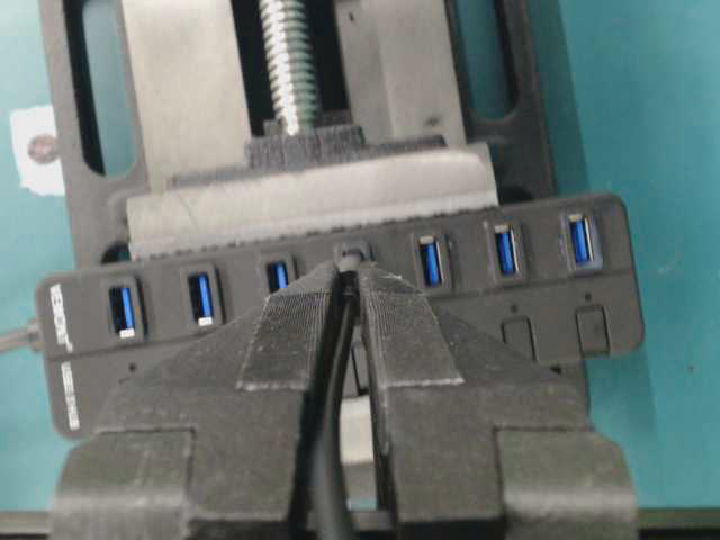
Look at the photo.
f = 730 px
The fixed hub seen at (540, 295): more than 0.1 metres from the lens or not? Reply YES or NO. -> YES
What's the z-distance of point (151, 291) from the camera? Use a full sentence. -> Looking through the camera, point (151, 291) is about 0.196 metres away.
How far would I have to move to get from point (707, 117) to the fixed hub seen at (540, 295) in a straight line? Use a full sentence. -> distance from point (707, 117) to the fixed hub seen at (540, 295) is roughly 0.112 metres
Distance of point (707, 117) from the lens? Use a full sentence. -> The camera depth at point (707, 117) is 0.258 metres.
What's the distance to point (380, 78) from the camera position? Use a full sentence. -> The estimated depth of point (380, 78) from the camera is 0.225 metres.
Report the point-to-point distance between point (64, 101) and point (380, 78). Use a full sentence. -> Point (380, 78) lies at a distance from point (64, 101) of about 0.107 metres.
